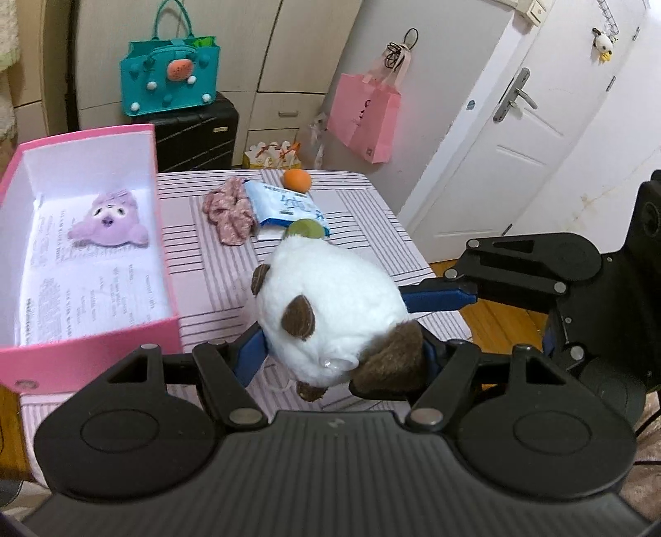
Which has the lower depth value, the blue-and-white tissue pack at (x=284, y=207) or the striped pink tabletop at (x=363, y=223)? The blue-and-white tissue pack
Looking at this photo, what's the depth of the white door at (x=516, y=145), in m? 1.007 m
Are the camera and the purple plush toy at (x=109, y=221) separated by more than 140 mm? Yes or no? Yes
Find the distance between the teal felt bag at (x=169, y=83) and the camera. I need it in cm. 69.6 cm
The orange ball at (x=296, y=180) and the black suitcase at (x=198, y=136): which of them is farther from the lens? The black suitcase
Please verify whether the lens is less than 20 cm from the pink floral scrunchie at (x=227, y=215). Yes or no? No
